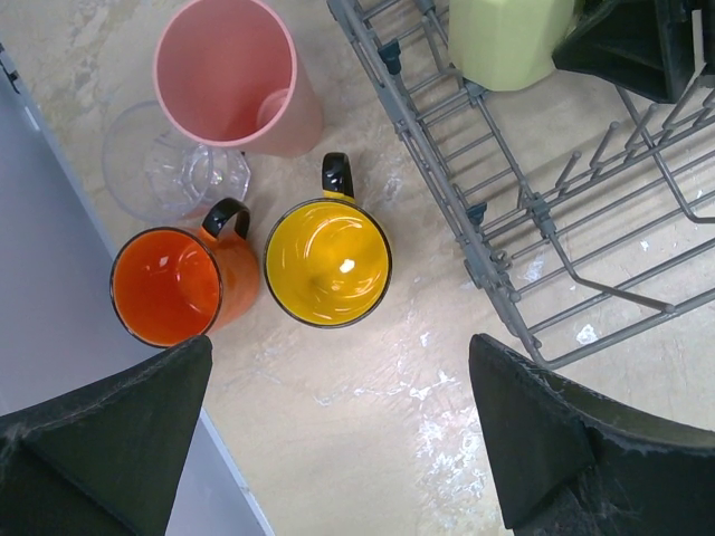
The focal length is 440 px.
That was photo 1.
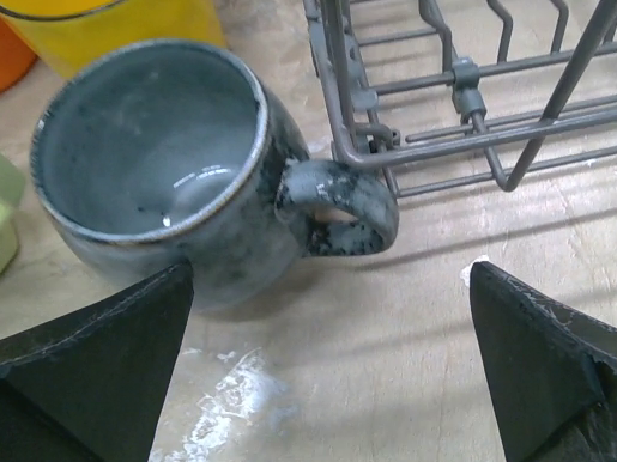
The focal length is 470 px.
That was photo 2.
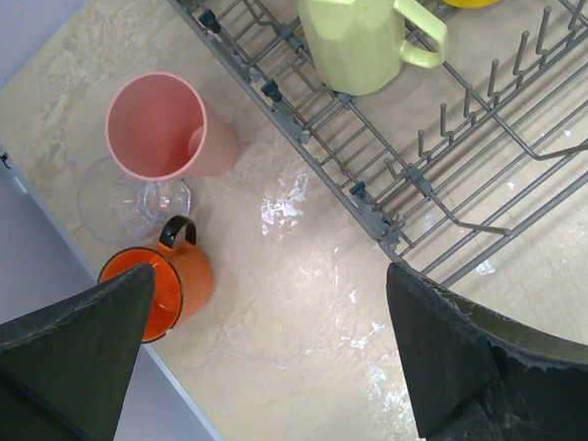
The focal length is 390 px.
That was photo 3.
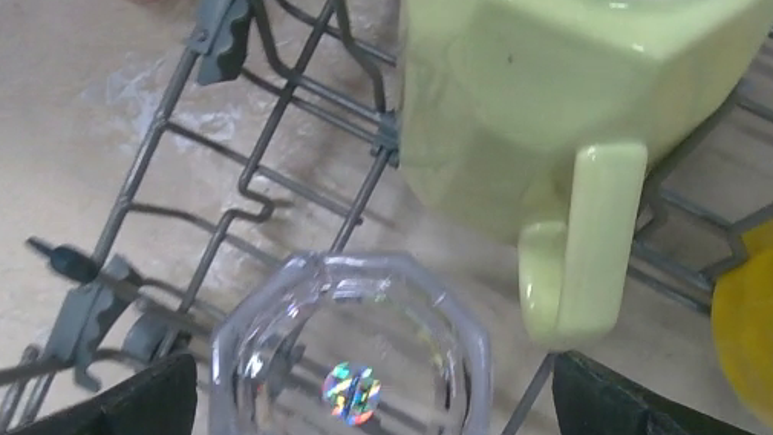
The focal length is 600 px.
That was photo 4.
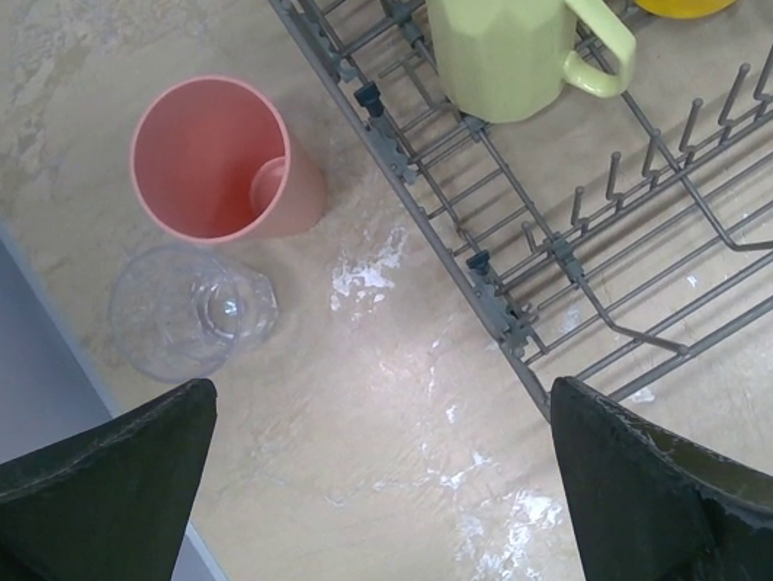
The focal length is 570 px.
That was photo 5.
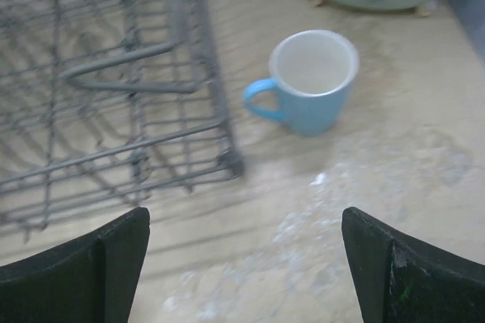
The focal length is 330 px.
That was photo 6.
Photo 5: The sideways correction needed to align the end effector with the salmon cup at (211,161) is 0.12 meters left.
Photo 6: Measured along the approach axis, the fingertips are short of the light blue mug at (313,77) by 0.26 meters.
